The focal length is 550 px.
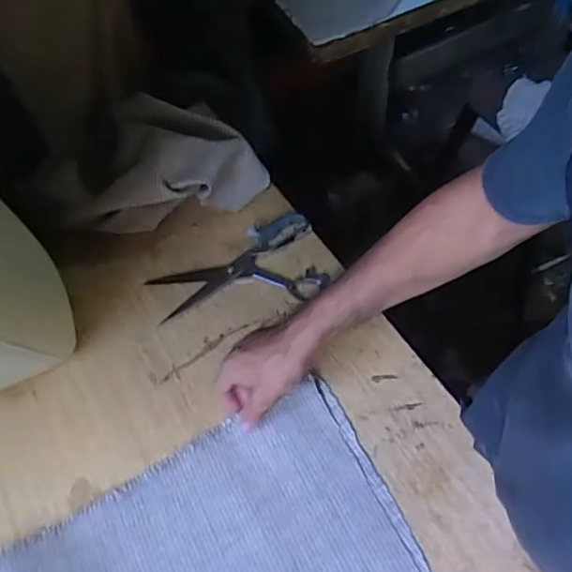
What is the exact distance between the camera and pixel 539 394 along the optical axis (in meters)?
0.42

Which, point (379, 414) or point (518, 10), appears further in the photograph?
point (518, 10)

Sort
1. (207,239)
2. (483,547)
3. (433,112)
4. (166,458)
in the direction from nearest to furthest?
(483,547)
(166,458)
(207,239)
(433,112)

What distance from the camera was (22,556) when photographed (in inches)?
22.29

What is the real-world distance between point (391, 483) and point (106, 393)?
0.35m

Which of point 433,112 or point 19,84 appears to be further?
point 433,112

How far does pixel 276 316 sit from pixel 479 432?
27.4 centimetres

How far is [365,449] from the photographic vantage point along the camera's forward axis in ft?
2.03

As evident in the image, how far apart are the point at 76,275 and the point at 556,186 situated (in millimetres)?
628

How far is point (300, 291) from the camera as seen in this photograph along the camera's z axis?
2.384 ft

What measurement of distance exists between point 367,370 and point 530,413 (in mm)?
255

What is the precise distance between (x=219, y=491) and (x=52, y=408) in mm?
233

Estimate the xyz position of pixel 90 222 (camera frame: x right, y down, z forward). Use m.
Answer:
(-0.273, -0.088, 0.765)

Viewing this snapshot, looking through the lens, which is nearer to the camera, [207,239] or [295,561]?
[295,561]

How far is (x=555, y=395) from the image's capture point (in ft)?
1.27

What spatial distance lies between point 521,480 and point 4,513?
21.41 inches

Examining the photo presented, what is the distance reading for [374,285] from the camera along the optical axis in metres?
0.52

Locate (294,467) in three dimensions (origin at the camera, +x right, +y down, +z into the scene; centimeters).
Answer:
(1.0, 20.2, 61.0)

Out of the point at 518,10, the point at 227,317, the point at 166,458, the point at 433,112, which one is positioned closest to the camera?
the point at 166,458

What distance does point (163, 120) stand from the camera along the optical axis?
0.76 metres

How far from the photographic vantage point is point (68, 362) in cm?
69.1

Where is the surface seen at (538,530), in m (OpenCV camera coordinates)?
(0.203, 0.196, 0.440)

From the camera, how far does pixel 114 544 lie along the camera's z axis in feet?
1.89
